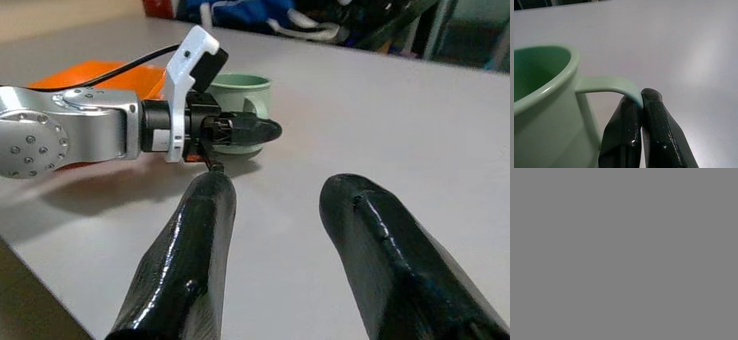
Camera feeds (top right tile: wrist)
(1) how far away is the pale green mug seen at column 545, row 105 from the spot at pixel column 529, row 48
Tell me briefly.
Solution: About 2.5 inches.
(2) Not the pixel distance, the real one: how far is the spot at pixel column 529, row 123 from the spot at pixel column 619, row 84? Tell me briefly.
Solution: Approximately 1.7 inches.
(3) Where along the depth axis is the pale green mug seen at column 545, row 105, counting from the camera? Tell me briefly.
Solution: Close to 2.5 inches.
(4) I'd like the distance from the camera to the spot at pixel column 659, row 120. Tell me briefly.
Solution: Approximately 2.6 inches.
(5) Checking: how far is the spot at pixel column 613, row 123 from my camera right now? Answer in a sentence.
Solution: I'd say 2.7 inches.
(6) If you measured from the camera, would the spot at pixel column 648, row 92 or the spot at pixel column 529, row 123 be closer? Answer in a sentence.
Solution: The nearer one is the spot at pixel column 529, row 123.
